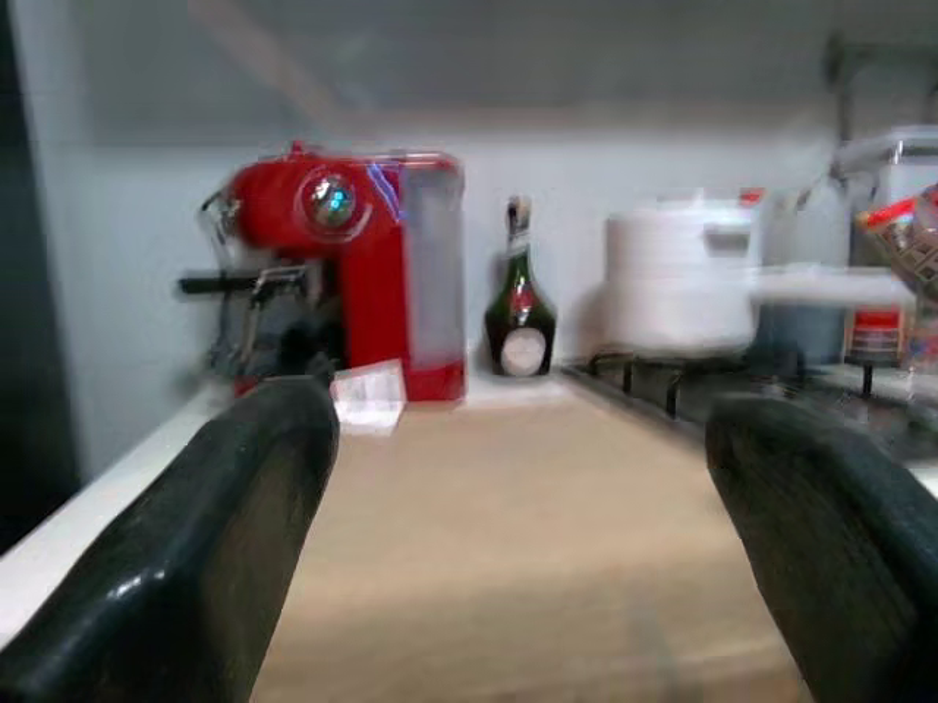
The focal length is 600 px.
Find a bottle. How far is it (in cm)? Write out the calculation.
Location: (519, 315)
Edges: (521, 198), (521, 375)
Size in the image = 375 - 198 = 177 px
True size ≈ 23.6 cm
Depth = focal length · true size / size in the image = 600 · 23.6 / 177 = 80.0 cm
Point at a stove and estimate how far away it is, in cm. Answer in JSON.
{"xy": [676, 391], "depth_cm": 65.0}
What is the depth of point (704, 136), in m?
0.931
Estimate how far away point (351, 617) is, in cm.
30.5
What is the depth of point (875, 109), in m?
0.994
